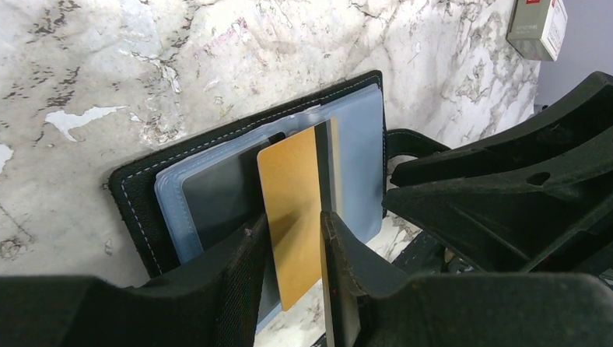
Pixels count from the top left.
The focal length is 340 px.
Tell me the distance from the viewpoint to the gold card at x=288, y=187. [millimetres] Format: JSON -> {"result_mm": 147}
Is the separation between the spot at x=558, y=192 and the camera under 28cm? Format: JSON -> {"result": true}
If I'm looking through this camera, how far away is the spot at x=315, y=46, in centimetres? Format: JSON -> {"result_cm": 16.2}
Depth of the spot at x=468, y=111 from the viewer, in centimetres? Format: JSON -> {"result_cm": 33.2}
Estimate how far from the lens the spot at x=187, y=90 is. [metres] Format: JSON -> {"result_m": 0.121}
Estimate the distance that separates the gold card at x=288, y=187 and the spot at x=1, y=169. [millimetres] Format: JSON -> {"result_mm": 94}
